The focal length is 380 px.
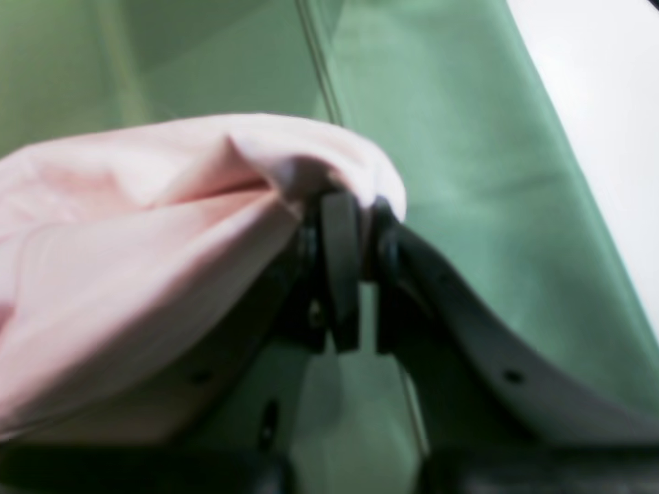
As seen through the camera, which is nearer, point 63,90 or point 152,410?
point 152,410

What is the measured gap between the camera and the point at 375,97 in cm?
27.8

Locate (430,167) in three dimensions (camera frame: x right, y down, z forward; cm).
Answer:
(7.3, -5.8, 26.8)

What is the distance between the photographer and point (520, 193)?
0.265 m

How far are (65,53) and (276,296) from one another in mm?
292

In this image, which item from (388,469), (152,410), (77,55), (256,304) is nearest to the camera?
(152,410)

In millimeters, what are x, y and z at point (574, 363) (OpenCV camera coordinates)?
(164, 78, 238)

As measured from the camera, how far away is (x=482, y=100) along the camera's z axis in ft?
0.918

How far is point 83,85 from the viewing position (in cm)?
26.6

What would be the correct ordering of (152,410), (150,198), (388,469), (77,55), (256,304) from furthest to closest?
(77,55) → (388,469) → (150,198) → (256,304) → (152,410)

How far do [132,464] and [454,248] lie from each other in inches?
9.55

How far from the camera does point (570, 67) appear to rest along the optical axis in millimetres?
293

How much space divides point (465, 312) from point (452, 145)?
0.230 metres

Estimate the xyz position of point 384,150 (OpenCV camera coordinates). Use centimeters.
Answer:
(4.0, -6.9, 26.8)

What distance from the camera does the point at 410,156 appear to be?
0.269 metres

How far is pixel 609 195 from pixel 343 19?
0.246 meters

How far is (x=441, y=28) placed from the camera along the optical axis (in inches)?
11.48

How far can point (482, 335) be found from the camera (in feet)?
0.207

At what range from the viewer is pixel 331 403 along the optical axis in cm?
23.2

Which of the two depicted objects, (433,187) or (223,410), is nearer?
(223,410)

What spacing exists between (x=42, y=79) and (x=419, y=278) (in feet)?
0.996

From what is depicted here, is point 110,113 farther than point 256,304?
Yes

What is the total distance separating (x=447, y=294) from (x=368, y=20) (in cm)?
28.6
